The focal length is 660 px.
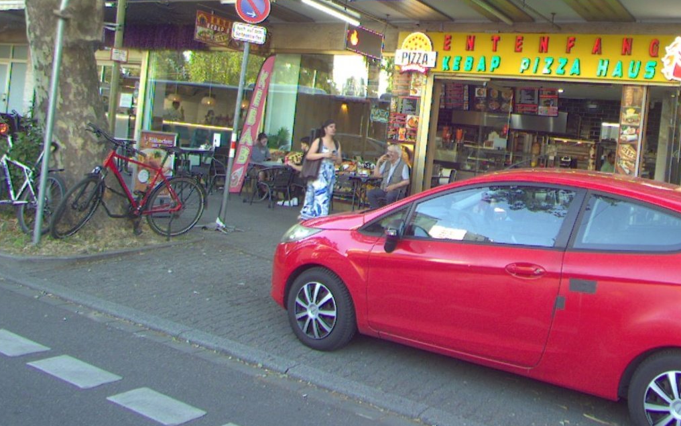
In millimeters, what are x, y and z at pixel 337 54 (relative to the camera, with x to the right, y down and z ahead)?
(-43, -2802, 12113)

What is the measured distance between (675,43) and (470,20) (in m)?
3.21

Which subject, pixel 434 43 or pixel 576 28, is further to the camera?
pixel 434 43

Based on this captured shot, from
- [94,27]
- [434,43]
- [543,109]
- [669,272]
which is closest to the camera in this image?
[669,272]

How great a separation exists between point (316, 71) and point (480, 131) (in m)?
5.31

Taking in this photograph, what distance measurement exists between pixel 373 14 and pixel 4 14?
1075 cm

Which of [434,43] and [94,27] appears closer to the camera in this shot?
[94,27]

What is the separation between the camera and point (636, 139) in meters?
9.01

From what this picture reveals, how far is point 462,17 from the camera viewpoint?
10257 millimetres

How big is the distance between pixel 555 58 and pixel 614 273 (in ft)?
21.7

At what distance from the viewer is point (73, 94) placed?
7344mm

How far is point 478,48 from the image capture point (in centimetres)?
1031

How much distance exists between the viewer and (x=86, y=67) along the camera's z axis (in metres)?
7.13

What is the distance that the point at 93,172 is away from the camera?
23.9 ft

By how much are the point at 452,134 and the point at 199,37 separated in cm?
787

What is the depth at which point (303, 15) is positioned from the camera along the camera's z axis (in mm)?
11912

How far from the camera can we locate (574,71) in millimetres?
9310

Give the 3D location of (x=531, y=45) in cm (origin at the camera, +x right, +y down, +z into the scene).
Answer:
(295, -247, 978)

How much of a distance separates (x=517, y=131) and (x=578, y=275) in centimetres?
1285

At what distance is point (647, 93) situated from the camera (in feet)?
29.5

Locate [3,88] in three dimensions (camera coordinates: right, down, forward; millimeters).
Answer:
(-9148, -3345, 19433)

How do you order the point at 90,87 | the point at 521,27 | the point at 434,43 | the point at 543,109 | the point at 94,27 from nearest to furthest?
the point at 94,27, the point at 90,87, the point at 521,27, the point at 434,43, the point at 543,109

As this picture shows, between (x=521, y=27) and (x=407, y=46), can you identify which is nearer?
(x=521, y=27)
